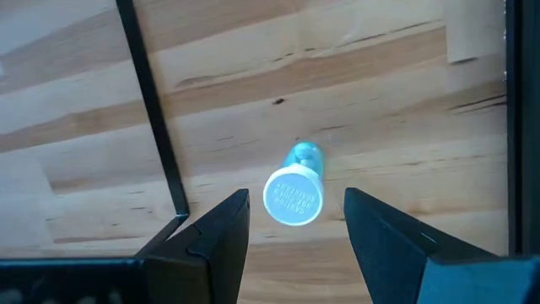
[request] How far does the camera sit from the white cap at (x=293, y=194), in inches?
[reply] That's 5 in.
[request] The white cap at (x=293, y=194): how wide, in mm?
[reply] Something like 25 mm.
